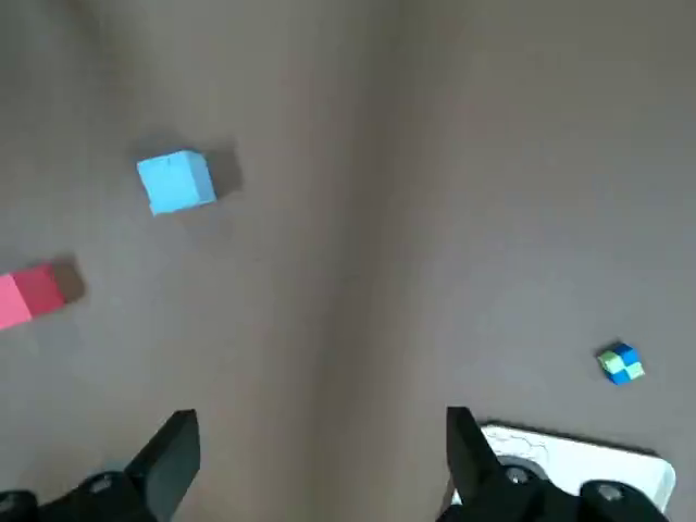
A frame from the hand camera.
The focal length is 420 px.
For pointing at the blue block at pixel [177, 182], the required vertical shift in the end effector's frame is up.
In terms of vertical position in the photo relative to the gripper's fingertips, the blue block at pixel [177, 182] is further up.
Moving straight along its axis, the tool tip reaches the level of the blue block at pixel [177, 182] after 34 cm.
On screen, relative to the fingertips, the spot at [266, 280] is higher.
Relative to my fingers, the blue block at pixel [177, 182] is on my left.
